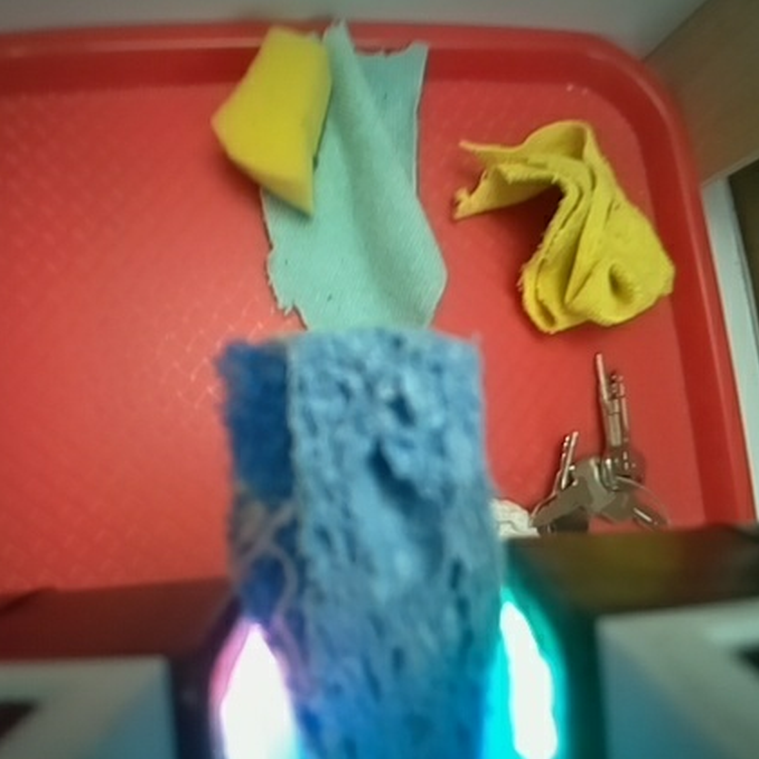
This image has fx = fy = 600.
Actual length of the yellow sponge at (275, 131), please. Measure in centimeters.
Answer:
I'd say 5.7 centimeters.
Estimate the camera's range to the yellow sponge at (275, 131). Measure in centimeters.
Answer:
It's 21.0 centimeters away.
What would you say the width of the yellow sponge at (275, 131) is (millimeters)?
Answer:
Best guess: 39 millimeters.
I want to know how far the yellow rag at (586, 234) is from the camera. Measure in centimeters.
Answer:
Looks like 23.7 centimeters.
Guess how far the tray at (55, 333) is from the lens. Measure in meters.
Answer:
Its depth is about 0.218 meters.
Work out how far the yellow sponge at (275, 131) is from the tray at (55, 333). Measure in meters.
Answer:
Best guess: 0.111 meters.
